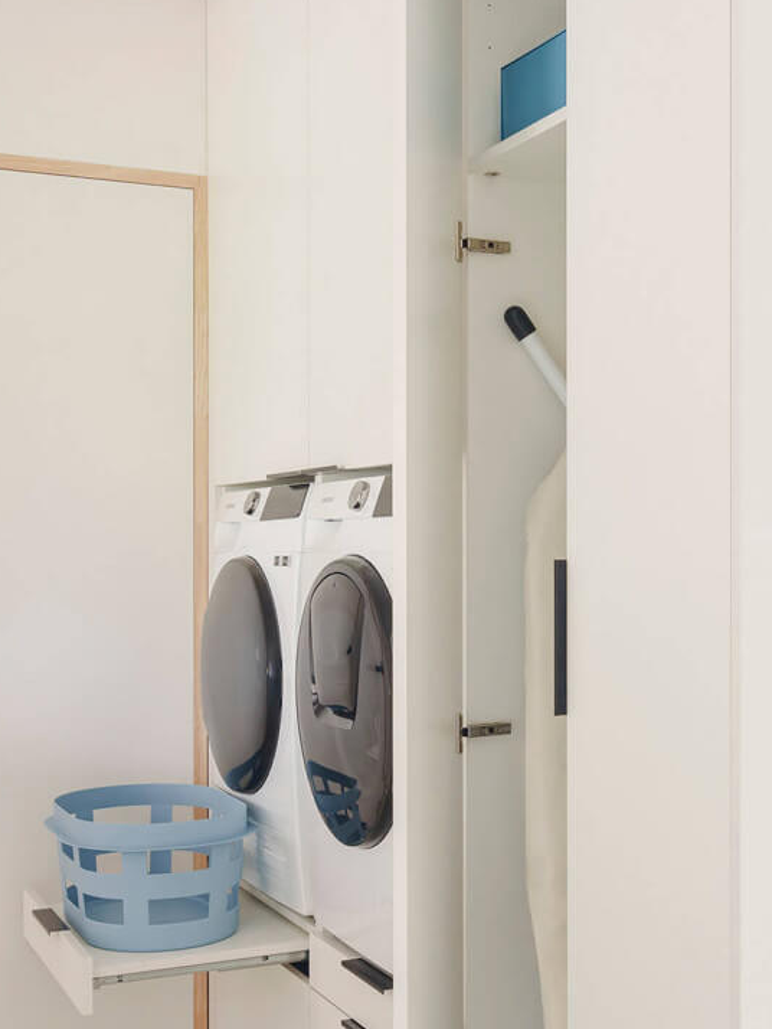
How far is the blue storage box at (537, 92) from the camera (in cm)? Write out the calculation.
Endpoints: (564, 31), (502, 140)
Actual size ~ 16.1 cm
Size in the image = sqrt((564 - 502)**2 + (140 - 31)**2) = 125 px
Focal length ~ 1400 px
Depth = focal length * actual size / size in the image = 1400 * 16.1 / 125 = 180.3 cm
